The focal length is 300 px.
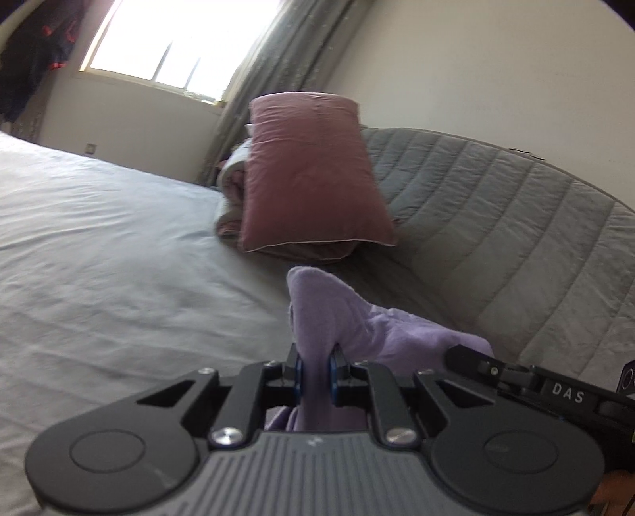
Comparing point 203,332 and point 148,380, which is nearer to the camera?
point 148,380

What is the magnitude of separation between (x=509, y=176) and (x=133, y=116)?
250.0 centimetres

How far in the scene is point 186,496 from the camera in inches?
1.62

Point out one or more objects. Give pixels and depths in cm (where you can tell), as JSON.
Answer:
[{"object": "grey quilted headboard", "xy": [496, 206], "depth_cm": 72.5}, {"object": "pale bed sheet", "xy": [99, 257], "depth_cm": 50.9}, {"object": "soft lilac garment", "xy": [337, 314]}, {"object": "dusty-pink folded duvet", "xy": [314, 174], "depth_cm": 75.0}]

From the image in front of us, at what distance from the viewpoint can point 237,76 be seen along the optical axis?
2034mm

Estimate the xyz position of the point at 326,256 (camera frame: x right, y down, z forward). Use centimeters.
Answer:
(4.0, -7.8, 101.0)

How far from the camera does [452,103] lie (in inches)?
41.58

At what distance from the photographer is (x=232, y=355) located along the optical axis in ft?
1.540

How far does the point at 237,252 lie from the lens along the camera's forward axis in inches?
34.00

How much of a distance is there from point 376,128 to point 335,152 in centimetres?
91.4

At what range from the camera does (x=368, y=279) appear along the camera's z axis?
0.986 m

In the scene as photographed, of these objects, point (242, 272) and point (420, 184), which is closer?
point (242, 272)

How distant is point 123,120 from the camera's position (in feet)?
5.765

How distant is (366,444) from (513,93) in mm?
1282

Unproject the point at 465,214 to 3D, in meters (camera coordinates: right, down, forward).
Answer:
(0.456, -0.194, 0.799)

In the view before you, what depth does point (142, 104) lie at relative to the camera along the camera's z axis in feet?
5.806

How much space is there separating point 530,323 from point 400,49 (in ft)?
6.002
